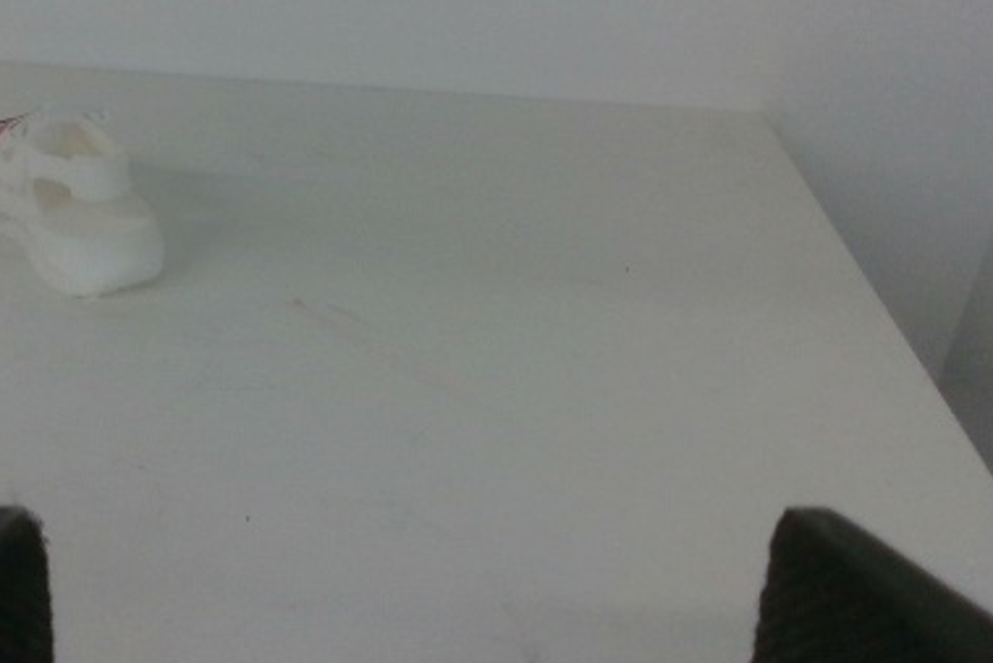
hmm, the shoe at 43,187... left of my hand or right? left
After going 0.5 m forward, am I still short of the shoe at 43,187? no
